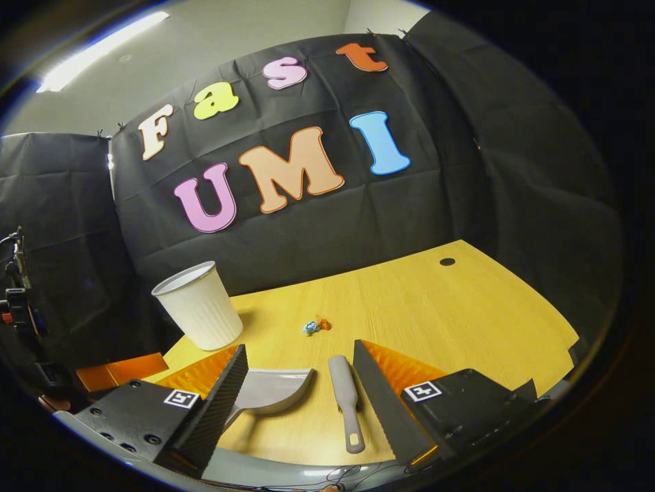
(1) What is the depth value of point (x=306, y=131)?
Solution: Around 84 centimetres
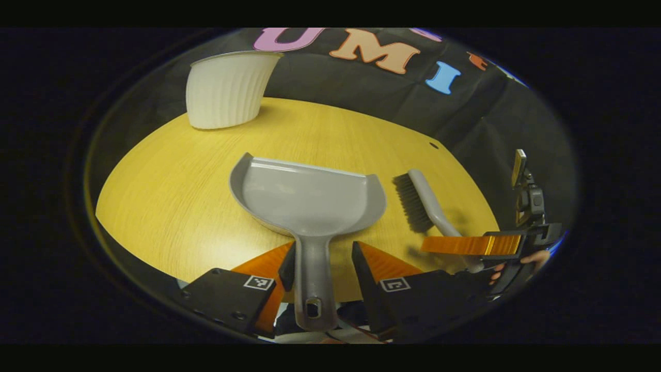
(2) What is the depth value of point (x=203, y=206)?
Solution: Around 15 centimetres
